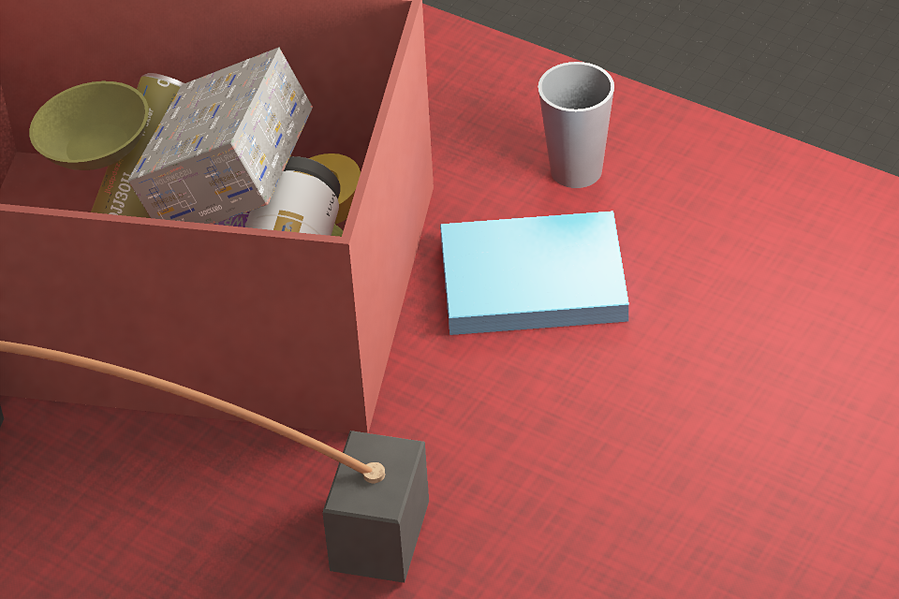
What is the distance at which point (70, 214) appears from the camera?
1.808 m

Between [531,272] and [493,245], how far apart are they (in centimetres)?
4.8

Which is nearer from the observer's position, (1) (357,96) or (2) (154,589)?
(2) (154,589)

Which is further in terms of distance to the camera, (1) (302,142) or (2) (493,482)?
(1) (302,142)

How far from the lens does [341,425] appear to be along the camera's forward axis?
192.7cm

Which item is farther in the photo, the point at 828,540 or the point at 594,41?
the point at 594,41

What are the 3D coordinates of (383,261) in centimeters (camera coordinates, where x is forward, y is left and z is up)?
(192.3, 5.4, 3.1)

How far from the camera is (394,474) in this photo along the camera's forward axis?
180.3 centimetres

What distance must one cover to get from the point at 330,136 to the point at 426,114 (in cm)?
9.8

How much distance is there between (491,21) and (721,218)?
4.763 ft

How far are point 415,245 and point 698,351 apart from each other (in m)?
0.270

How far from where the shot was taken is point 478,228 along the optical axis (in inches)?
81.33

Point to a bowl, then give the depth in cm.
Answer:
(90, 124), 199.7 cm

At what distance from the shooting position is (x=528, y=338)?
78.82 inches

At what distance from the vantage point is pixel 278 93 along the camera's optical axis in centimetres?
192.2

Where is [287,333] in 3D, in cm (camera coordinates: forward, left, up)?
(185.8, 12.8, -2.7)

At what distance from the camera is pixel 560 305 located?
1996 mm

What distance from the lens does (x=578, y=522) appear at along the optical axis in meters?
1.861
